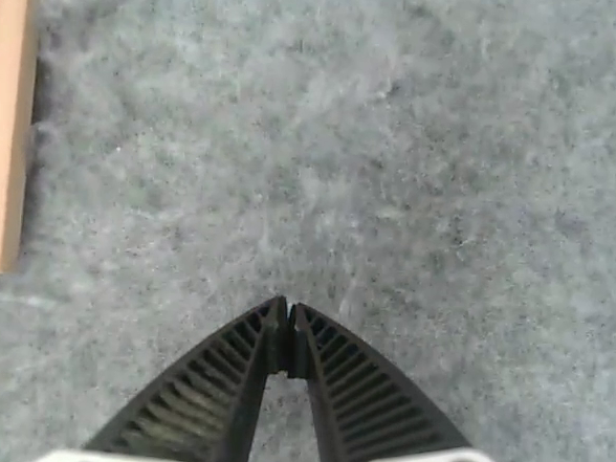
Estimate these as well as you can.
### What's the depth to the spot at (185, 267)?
14.0 cm

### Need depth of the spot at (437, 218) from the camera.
14.9 cm

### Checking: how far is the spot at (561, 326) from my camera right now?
14.8 cm

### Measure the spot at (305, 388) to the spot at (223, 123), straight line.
8.3 cm

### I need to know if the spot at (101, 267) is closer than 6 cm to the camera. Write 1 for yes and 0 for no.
0

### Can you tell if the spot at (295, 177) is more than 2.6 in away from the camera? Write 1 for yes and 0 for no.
1

